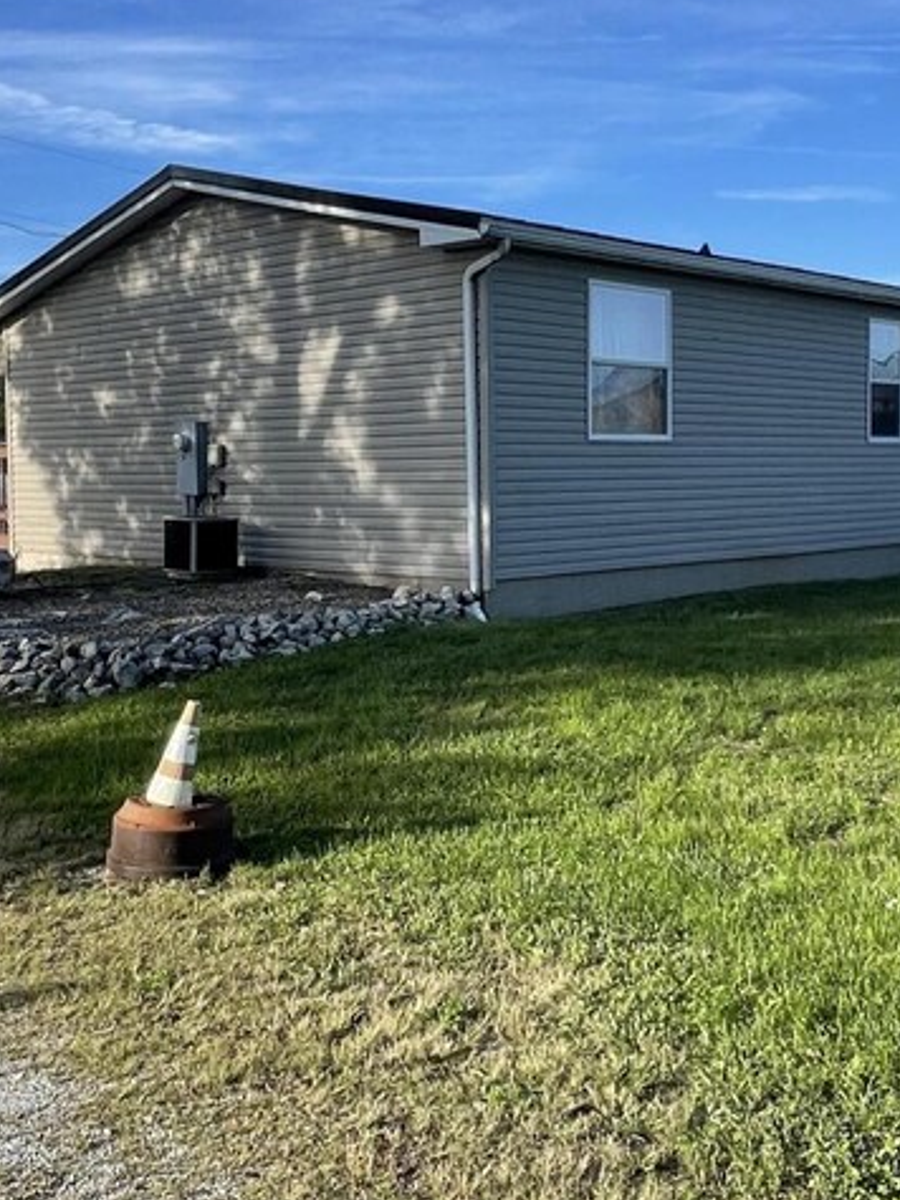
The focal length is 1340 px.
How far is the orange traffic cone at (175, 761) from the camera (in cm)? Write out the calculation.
Edges: (188, 700), (176, 810)
Real size ≈ 39.1 cm
Size in the image = sqrt((188 - 176)^2 + (810 - 700)^2) = 111 px
Distance from the camera = focal length * real size / size in the image = 1340 * 39.1 / 111 = 472.0 cm
